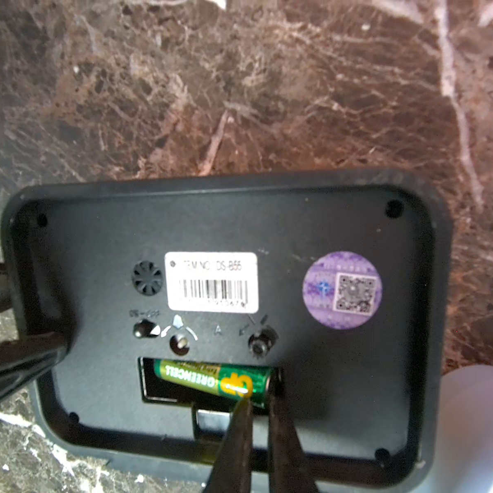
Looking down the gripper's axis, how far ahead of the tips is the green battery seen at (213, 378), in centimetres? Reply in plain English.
Ignoring sideways offset, the green battery seen at (213, 378) is ahead of the fingertips along the gripper's pointing direction by 0.6 cm.
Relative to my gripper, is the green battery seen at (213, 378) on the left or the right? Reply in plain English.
With respect to the fingers, the green battery seen at (213, 378) is located on the left.
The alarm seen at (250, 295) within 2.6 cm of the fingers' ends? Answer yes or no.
No
